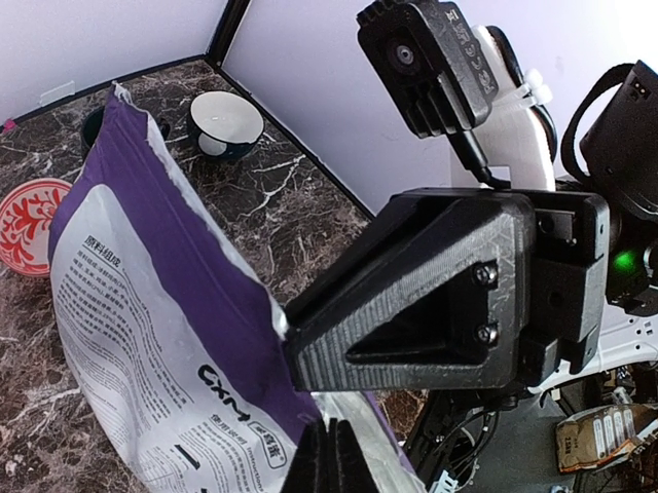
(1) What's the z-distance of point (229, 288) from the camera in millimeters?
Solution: 108 mm
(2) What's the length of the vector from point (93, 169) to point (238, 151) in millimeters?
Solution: 356 mm
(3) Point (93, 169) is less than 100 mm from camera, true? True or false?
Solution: false
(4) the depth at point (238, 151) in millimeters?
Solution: 471 mm
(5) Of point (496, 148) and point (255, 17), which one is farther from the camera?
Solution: point (255, 17)
